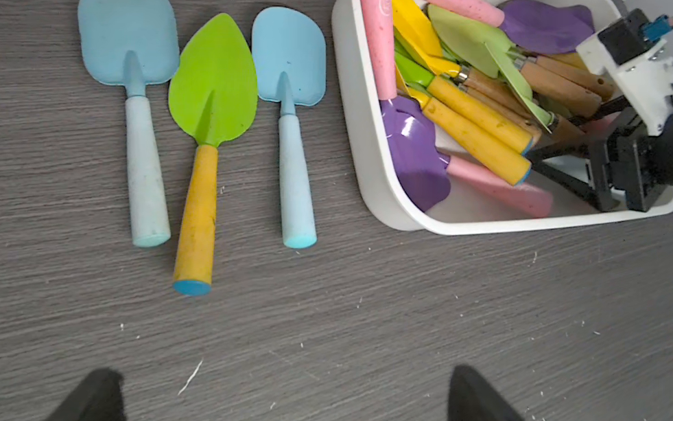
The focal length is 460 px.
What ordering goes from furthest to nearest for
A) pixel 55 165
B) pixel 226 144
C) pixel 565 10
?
pixel 565 10 > pixel 226 144 > pixel 55 165

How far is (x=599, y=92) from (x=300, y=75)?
0.290 meters

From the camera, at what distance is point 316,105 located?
41.4 cm

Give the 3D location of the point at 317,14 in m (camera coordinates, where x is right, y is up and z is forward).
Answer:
(-0.019, 0.183, 0.438)

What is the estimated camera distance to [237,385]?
334 millimetres

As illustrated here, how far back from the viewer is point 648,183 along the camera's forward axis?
42.3 centimetres

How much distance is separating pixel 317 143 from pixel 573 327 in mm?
298

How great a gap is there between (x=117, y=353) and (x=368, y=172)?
0.723 ft

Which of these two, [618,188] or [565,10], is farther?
[565,10]

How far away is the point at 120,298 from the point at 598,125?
0.417 metres

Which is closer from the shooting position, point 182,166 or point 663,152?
point 182,166

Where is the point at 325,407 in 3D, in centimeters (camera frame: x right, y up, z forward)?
(-1.1, -13.2, 36.3)

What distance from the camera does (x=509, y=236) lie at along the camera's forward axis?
1.595 ft

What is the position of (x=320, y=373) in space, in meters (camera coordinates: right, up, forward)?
(-0.015, -0.111, 0.366)

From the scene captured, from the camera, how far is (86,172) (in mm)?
309

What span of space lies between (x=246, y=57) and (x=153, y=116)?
0.300 feet

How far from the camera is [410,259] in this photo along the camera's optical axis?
0.426m

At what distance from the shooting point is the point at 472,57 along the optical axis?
46.3 centimetres

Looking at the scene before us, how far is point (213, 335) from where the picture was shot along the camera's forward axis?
0.332m

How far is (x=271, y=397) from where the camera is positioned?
34.5cm

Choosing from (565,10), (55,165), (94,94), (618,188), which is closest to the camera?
(55,165)

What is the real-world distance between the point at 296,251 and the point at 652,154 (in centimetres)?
30.1

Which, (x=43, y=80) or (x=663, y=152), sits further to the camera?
(x=663, y=152)
